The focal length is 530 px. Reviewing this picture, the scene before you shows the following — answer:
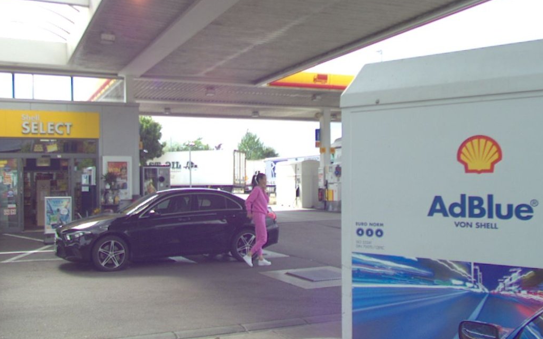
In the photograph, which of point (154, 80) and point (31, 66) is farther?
point (154, 80)

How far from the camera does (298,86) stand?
20.2 metres

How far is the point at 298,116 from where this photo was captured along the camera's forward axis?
30.0 meters

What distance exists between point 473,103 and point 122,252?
730 centimetres

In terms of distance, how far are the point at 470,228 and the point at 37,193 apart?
661 inches

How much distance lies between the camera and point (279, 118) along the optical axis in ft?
102

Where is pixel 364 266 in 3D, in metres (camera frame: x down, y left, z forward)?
(1.74, -1.69, 10.03)

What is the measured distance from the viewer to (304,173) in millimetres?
27655

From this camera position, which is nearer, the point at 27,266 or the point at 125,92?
the point at 27,266

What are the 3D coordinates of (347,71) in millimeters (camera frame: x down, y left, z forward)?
(-3757, -2952, 21479)

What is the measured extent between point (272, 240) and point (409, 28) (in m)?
7.59

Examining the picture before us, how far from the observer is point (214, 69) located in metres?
16.8

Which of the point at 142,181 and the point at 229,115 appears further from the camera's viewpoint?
the point at 229,115

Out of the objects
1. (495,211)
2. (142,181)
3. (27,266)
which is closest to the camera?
(495,211)

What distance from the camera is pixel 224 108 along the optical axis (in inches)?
1014

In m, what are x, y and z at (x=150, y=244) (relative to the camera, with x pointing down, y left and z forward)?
(1.37, 2.28, 9.69)

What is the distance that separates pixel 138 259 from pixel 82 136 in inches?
316

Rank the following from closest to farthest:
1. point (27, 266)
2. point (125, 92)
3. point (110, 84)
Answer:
point (27, 266)
point (110, 84)
point (125, 92)

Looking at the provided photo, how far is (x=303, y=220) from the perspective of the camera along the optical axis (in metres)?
20.7

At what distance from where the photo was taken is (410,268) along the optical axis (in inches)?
386

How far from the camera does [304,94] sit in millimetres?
22621

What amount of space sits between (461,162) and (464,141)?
125 millimetres

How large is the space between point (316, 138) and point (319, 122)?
18.8 ft
